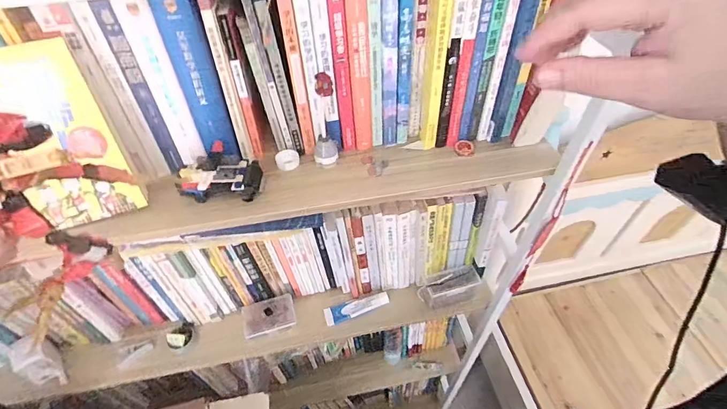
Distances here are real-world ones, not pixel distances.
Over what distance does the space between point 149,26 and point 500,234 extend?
572 mm

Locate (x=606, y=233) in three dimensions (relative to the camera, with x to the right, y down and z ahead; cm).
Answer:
(63.4, 7.6, 100.7)

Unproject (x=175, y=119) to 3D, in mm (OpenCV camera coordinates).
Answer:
(-211, -96, 433)

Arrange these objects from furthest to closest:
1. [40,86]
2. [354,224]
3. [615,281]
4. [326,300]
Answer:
1. [615,281]
2. [326,300]
3. [354,224]
4. [40,86]

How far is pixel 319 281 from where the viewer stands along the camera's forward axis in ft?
2.490

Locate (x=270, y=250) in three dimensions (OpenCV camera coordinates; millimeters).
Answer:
(-162, 80, 672)

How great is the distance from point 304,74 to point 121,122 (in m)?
0.215

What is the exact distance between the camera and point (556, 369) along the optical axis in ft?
3.432

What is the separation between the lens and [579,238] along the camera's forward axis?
1.057 metres

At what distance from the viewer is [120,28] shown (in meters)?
0.373

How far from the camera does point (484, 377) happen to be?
3.662ft

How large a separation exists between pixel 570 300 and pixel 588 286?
2.87 inches

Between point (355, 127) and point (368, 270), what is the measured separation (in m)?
0.323

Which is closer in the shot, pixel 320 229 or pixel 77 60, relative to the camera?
pixel 77 60

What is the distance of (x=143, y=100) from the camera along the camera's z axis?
427 mm

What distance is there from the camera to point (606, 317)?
112.6 cm

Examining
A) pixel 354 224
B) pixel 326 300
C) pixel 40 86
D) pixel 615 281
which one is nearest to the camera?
pixel 40 86

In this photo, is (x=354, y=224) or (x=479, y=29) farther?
(x=354, y=224)

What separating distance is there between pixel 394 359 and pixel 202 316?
0.533 meters

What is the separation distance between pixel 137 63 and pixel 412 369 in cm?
91.0

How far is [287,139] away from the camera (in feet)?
1.647

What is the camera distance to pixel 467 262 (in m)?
0.743
